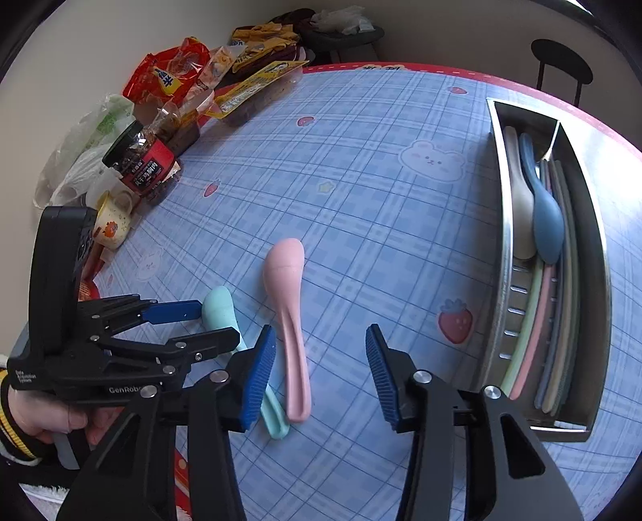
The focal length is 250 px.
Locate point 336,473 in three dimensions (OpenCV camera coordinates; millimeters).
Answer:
(12, 141, 123)

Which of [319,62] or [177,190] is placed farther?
[319,62]

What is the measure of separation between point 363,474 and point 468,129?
332mm

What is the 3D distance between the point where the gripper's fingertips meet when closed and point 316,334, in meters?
0.046

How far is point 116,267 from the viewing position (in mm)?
342

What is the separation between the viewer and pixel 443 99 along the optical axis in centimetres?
23.8

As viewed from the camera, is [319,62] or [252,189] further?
[319,62]

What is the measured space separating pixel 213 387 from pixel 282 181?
231 mm

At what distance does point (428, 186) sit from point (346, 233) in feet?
0.280

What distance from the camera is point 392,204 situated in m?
0.198

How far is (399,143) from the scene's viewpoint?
22.6 centimetres

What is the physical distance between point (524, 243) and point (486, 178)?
76 mm

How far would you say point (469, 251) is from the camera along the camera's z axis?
0.520ft

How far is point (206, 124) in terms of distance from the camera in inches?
17.82

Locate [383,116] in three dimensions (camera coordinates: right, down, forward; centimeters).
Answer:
(7.8, -18.4, 25.4)

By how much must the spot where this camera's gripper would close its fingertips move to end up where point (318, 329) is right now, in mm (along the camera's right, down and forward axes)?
(-2, 9, 46)

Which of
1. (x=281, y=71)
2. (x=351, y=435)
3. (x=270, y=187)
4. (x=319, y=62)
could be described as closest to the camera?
(x=351, y=435)

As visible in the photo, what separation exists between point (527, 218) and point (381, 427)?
181 mm

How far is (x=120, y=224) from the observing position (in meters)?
0.343

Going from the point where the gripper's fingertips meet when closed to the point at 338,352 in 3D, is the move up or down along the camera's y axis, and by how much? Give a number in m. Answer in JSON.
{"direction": "down", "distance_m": 0.023}

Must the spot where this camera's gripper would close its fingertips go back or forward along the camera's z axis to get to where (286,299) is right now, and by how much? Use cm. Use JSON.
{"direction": "forward", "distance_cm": 5.0}

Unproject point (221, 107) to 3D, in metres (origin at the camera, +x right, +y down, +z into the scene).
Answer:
(-0.173, -0.281, 0.343)

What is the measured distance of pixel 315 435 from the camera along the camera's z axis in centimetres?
14.1

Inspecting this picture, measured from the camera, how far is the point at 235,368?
80 millimetres

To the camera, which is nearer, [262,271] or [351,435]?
[351,435]

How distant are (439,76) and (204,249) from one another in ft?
1.386

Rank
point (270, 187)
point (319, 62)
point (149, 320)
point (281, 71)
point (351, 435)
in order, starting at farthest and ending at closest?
point (319, 62)
point (281, 71)
point (270, 187)
point (149, 320)
point (351, 435)
